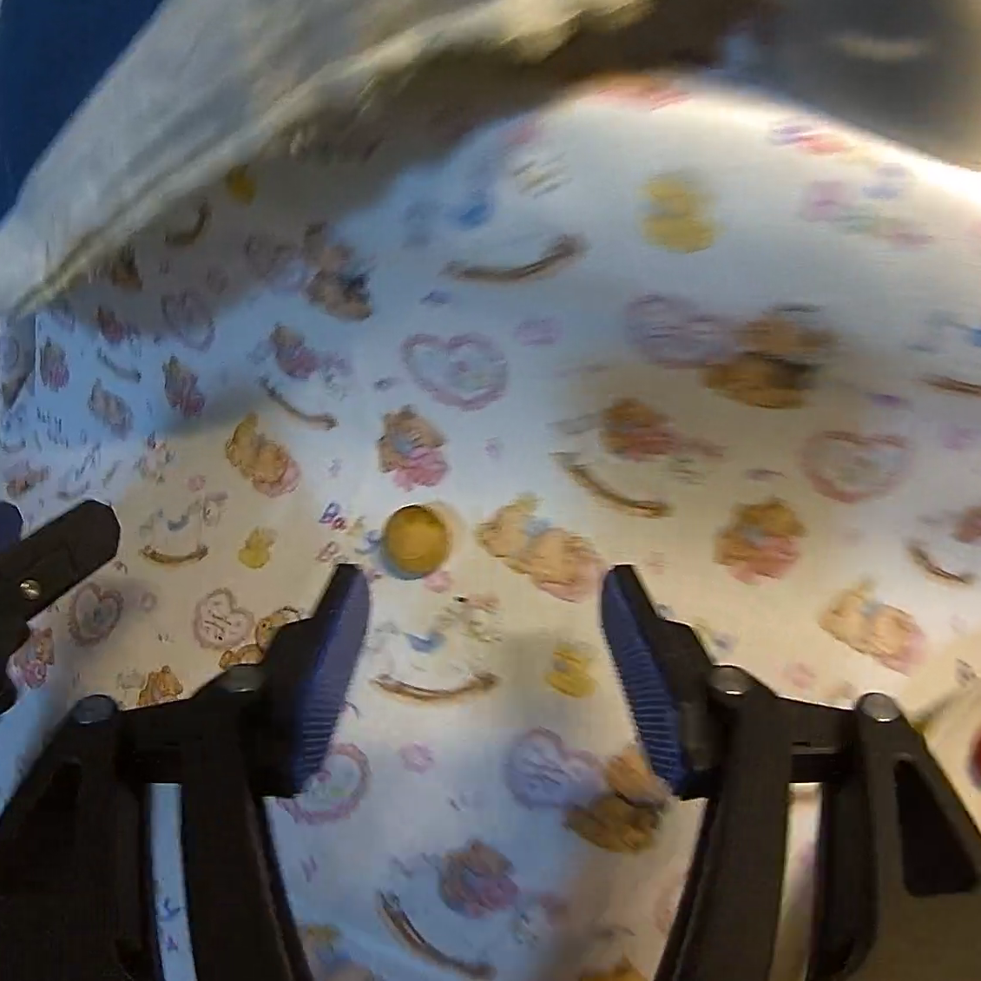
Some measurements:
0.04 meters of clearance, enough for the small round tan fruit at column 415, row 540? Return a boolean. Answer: True
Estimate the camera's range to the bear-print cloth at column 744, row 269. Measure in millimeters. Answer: 105 millimeters.
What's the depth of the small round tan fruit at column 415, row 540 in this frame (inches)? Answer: 6.9 inches.
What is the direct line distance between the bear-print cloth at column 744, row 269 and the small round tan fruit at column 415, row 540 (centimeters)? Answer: 12.9 centimeters.
